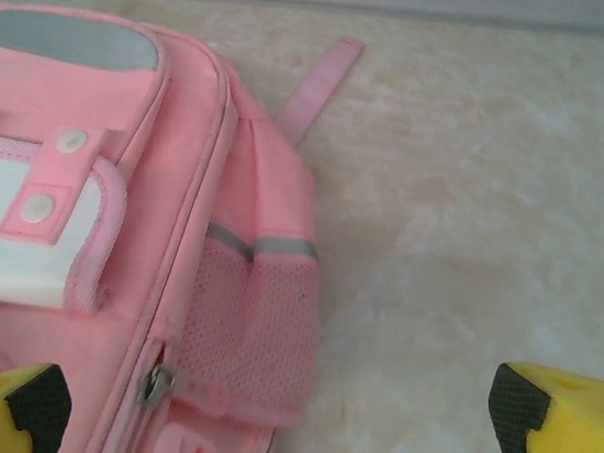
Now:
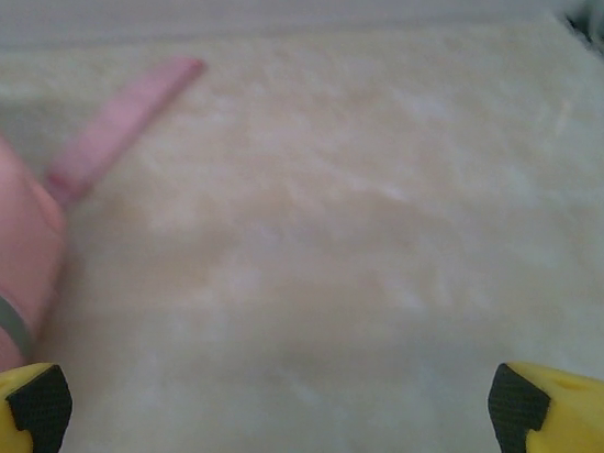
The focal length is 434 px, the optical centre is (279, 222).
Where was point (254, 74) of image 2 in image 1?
[408, 64]
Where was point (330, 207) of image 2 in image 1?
[477, 201]
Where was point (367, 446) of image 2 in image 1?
hidden
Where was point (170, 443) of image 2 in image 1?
[385, 348]
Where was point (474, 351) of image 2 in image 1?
[575, 321]
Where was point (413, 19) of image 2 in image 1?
[543, 22]
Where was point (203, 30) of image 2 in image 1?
[353, 3]
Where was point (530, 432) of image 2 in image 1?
on the gripper
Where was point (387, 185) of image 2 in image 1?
[519, 190]
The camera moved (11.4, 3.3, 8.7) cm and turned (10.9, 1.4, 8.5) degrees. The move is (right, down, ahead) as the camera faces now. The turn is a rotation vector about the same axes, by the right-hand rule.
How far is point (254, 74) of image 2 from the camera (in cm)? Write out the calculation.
Same point in image 1: (408, 64)
Lens distortion: small
Without the rotation = (408, 64) rotated by (-10.9, -1.4, -8.5) degrees = (373, 138)
Shift in x = 373 − 254 = 119 px
Pixels from centre = 373 − 279 = 94 px
Depth = (focal length × move right − pixels from centre × move ahead) ÷ shift = (434 × 11.4 − 94 × 8.7) ÷ 119 = (4947.6 − 817.8) ÷ 119 = 4129.8 ÷ 119 = 34.7 cm
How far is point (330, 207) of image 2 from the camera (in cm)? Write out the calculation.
Same point in image 1: (477, 201)
Lens distortion: small
Without the rotation = (477, 201) rotated by (-10.9, -1.4, -8.5) degrees = (466, 255)
Shift in x = 466 − 330 = 136 px
Pixels from centre = 466 − 279 = 187 px
Depth = (focal length × move right − pixels from centre × move ahead) ÷ shift = (434 × 11.4 − 187 × 8.7) ÷ 136 = (4947.6 − 1626.9) ÷ 136 = 3320.7 ÷ 136 = 24.4 cm
